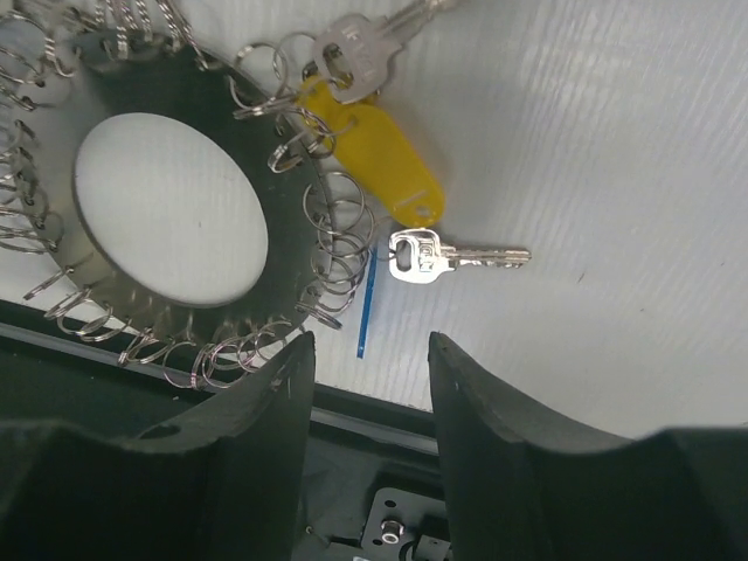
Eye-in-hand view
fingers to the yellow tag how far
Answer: The yellow tag sits 2.5 inches from the gripper's fingertips.
